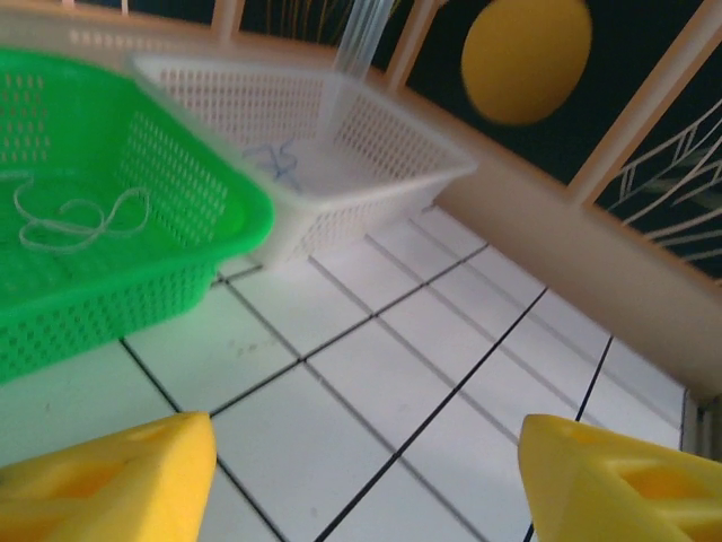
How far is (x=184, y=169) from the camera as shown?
35.5cm

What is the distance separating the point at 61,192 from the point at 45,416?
0.214 metres

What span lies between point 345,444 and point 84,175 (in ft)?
1.077

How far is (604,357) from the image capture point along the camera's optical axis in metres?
0.528

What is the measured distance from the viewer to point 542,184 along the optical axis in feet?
2.120

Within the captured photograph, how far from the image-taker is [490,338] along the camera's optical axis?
1.539 feet

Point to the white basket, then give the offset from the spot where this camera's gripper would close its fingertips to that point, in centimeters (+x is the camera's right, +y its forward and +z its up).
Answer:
(372, 148), offset (1.9, 54.4, 21.3)

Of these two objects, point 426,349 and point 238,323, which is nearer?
point 238,323

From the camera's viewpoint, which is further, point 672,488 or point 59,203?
point 59,203

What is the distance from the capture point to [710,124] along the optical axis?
1.703 feet

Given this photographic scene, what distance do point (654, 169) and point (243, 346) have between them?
1.801 feet

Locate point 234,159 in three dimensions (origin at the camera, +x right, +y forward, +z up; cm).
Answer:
(-9.4, 33.4, 8.5)

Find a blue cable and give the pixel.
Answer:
[276, 164]

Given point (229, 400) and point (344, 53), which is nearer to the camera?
point (229, 400)

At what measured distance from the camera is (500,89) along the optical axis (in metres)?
0.649

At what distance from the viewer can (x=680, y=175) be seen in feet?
1.799

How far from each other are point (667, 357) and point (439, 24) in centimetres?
58.1

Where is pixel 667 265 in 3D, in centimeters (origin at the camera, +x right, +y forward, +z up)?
(40.4, 57.9, 1.0)

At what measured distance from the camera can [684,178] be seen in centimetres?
54.7
